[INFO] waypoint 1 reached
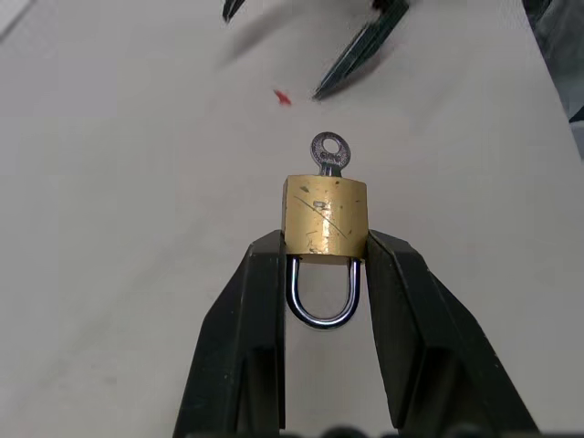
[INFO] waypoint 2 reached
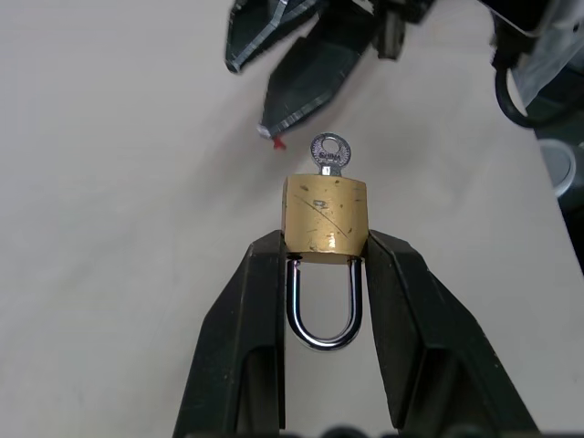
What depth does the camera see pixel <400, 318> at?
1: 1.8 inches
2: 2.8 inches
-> 2: 2.8 inches
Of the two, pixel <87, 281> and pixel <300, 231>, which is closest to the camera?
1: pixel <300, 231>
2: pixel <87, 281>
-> 1: pixel <300, 231>
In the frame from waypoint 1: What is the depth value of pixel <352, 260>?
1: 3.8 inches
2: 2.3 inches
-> 1: 3.8 inches
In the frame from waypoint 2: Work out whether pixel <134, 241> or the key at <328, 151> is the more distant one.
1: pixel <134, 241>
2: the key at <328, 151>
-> 1: pixel <134, 241>
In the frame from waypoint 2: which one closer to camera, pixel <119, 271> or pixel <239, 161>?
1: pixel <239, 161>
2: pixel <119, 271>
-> 2: pixel <119, 271>
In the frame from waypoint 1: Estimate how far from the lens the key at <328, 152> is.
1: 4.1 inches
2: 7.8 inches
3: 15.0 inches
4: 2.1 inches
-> 1: 4.1 inches
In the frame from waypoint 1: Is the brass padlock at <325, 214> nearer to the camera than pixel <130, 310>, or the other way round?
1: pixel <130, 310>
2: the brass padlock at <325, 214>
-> 2: the brass padlock at <325, 214>
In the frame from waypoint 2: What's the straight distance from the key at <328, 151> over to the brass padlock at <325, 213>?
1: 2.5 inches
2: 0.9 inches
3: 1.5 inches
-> 2: 0.9 inches
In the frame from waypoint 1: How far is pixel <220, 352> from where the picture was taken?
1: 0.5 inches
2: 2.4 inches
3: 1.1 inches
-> 2: 2.4 inches
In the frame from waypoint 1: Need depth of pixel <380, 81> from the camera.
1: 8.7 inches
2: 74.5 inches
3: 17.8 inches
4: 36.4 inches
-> 1: 8.7 inches
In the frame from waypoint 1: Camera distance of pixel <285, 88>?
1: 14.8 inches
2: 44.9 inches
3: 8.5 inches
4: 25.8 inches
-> 3: 8.5 inches
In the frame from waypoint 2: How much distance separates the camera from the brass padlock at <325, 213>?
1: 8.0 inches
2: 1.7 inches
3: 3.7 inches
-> 3: 3.7 inches
